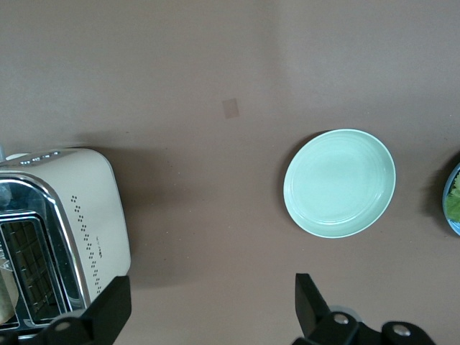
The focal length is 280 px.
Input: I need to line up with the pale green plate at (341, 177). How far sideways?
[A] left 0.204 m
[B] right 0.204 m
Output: B
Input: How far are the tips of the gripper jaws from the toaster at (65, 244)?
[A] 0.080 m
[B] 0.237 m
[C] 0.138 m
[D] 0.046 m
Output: B
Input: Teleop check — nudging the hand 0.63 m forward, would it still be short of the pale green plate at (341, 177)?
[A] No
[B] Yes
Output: A
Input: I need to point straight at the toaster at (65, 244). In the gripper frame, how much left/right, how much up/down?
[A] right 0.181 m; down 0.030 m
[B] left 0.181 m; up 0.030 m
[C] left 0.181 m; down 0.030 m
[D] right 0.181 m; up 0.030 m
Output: C
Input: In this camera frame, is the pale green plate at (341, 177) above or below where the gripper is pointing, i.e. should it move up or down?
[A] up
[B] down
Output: A
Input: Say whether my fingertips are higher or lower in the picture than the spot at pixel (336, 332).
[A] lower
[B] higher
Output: B
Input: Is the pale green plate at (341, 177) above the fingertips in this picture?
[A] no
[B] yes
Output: B
